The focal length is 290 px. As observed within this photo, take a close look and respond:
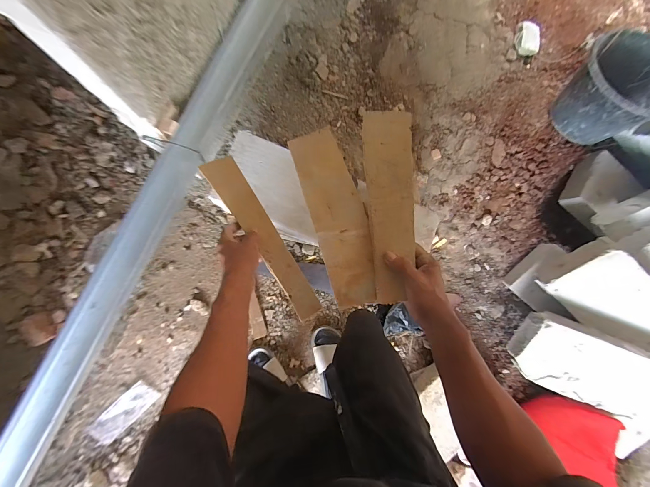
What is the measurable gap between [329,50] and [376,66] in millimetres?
177

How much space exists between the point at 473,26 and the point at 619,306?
1043 mm

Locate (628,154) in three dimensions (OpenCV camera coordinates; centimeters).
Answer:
(96.1, -28.2, 92.5)

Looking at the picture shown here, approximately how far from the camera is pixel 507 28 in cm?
107.4

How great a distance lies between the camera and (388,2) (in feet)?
3.568

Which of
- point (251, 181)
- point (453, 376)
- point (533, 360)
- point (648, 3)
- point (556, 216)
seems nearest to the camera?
point (453, 376)

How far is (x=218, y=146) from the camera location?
0.902 metres

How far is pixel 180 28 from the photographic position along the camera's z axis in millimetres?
519

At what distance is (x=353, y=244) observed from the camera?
432mm

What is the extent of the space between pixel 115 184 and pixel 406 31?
1131mm

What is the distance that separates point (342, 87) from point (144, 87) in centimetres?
72.3

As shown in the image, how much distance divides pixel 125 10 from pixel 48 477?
1171 mm

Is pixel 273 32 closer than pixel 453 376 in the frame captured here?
No

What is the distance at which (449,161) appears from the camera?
104.3 centimetres

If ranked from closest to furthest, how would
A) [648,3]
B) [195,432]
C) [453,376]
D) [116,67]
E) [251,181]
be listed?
1. [195,432]
2. [453,376]
3. [116,67]
4. [251,181]
5. [648,3]

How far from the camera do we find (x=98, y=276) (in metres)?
0.579

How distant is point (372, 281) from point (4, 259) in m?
1.131

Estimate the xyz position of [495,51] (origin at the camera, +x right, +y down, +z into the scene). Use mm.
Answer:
(611, -689, 1049)

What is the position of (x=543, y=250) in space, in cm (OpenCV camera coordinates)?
(70.5, 2.3, 94.3)

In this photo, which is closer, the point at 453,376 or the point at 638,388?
the point at 453,376

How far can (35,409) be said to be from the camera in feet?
1.824

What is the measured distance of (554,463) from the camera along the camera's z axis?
297mm

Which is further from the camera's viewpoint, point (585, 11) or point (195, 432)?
point (585, 11)
